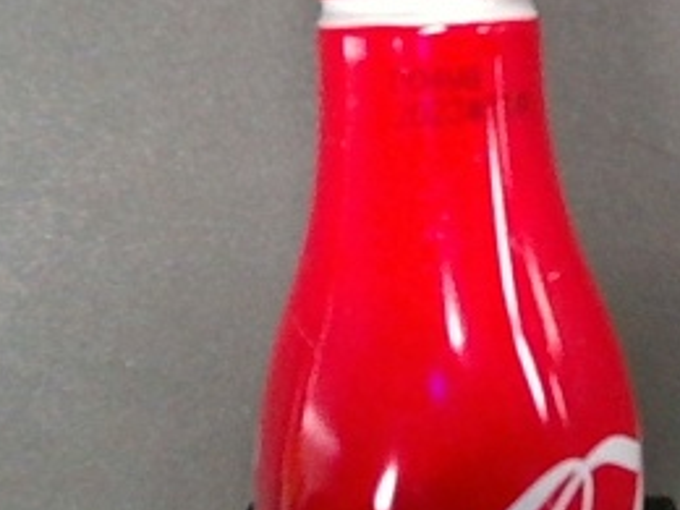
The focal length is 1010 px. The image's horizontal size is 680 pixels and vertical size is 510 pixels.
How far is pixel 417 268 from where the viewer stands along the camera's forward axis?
0.114 meters

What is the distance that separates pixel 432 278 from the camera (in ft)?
0.374

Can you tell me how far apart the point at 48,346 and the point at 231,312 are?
29mm

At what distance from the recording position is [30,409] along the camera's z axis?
6.61 inches

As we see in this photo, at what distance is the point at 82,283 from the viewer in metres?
0.162

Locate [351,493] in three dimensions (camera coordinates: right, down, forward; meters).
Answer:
(0.002, 0.027, 0.116)

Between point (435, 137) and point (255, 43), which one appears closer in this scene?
point (435, 137)

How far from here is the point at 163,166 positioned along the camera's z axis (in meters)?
0.156

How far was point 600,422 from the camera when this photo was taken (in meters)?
0.118

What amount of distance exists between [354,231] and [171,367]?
57 millimetres

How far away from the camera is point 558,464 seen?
114 millimetres

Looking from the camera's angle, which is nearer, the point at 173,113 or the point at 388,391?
the point at 388,391

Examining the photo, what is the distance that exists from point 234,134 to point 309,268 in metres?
0.039

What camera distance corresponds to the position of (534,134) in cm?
11.7

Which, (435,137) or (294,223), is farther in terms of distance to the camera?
(294,223)

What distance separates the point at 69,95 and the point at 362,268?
0.063m

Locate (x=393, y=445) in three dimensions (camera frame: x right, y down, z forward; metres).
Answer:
(0.006, 0.021, 0.114)

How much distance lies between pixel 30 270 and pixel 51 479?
0.034 meters

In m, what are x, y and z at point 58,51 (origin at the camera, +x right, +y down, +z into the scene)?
(-0.040, -0.030, 0.155)

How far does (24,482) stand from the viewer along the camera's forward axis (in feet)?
0.560

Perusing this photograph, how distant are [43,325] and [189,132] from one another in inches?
1.50
